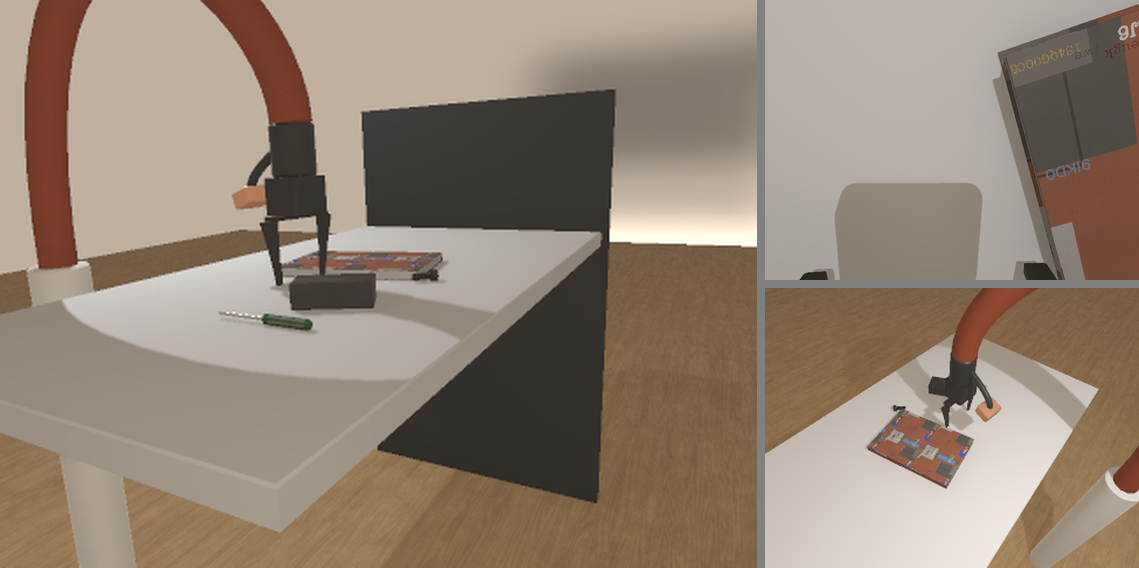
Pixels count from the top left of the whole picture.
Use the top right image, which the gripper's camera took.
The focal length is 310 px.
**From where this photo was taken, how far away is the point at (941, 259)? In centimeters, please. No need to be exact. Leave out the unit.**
13

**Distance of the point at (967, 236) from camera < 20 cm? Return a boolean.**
true

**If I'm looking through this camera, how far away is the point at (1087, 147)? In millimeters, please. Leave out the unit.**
100

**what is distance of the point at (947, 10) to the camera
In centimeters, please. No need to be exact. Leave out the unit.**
10

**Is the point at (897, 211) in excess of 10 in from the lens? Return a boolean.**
false

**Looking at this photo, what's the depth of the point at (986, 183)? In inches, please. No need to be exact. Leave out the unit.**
5

